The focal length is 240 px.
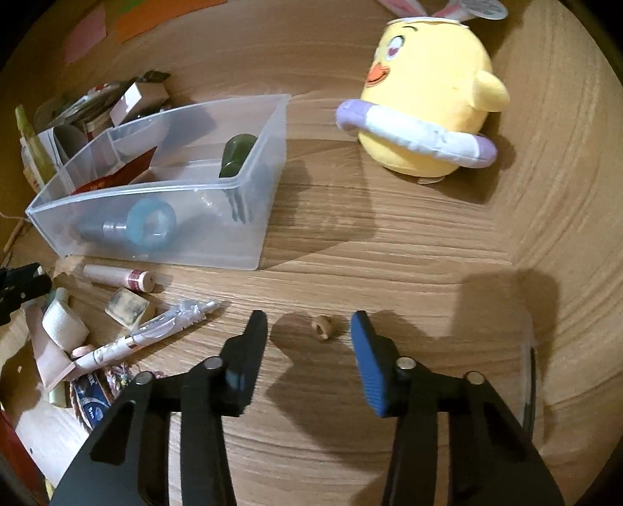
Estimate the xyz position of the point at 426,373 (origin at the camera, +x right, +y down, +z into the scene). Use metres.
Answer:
(0.041, 0.040, 0.069)

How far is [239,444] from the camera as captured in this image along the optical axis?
0.09 meters

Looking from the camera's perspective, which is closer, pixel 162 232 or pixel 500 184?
pixel 162 232

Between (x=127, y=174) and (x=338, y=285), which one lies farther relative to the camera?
(x=127, y=174)

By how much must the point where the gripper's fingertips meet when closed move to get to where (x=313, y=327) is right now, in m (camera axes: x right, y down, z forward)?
(0.002, 0.003, 0.005)

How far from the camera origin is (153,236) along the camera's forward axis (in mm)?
136

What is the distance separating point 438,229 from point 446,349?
0.10 m

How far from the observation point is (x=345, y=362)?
4.73 inches

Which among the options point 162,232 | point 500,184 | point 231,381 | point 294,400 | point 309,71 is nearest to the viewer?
point 231,381

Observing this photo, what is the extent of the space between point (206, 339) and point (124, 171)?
203 mm

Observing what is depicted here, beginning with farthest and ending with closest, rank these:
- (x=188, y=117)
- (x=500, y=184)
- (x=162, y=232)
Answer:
(x=188, y=117), (x=500, y=184), (x=162, y=232)

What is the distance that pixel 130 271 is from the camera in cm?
14.1

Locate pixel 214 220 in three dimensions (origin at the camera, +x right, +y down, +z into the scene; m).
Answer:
(-0.049, -0.020, 0.120)

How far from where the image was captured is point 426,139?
0.14 m

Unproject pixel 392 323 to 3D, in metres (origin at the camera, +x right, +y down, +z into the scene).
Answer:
(0.051, 0.039, 0.133)

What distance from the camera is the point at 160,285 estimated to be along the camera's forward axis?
0.496ft

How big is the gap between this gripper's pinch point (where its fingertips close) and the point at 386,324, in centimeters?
4.6

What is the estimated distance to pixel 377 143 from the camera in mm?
189

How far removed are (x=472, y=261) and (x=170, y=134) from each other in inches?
13.19

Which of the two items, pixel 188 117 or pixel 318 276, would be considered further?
pixel 188 117

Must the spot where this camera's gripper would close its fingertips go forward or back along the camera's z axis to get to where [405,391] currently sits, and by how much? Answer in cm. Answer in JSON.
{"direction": "back", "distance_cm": 6.4}

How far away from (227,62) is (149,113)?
13.8 cm

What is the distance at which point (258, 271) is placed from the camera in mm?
159

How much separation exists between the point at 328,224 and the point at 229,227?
0.281 feet

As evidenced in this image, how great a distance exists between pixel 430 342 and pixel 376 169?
186 mm

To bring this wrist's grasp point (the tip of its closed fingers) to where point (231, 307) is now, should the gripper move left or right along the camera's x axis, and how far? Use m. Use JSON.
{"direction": "left", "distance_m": 0.048}

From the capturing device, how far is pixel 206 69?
249mm
